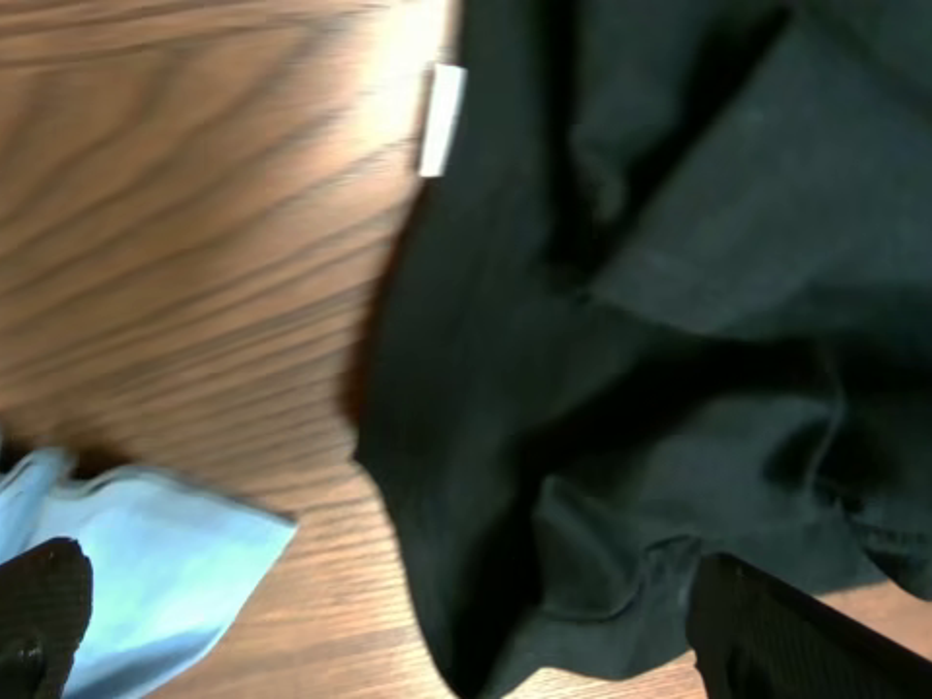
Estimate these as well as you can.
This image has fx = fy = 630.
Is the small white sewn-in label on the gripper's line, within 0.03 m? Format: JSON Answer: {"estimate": false}
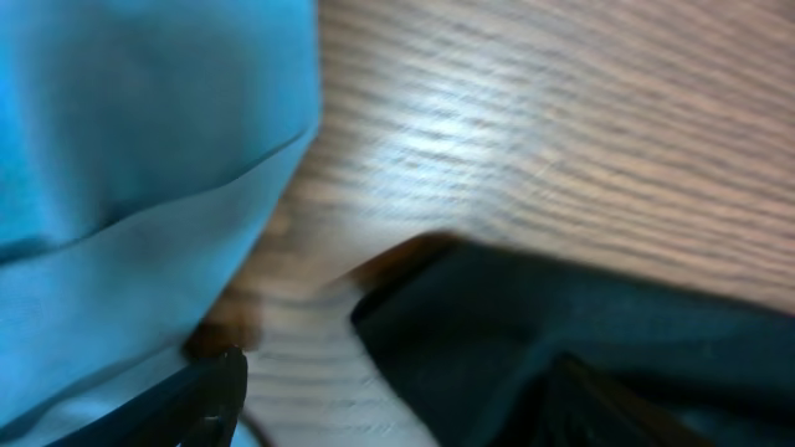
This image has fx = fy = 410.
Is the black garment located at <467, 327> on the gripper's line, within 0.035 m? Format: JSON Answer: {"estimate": true}
